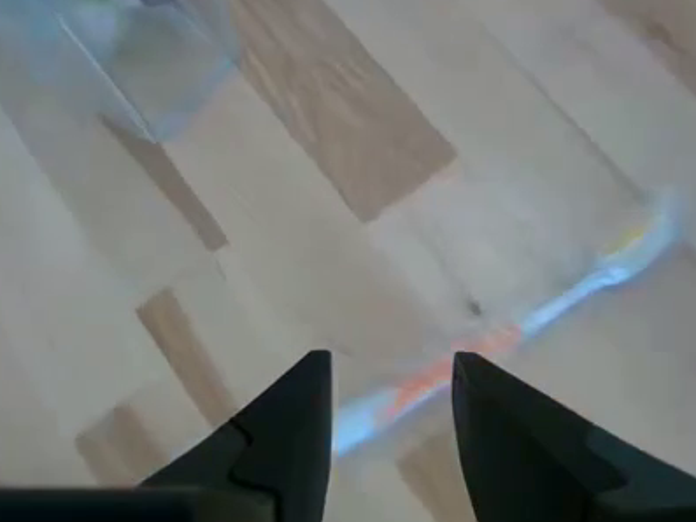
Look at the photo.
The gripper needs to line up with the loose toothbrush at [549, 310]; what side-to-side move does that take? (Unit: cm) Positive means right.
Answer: 6.5
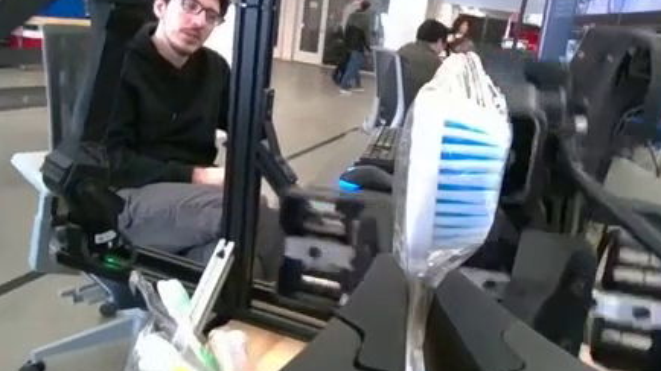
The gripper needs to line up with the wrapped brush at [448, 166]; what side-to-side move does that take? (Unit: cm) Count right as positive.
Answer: 0.5
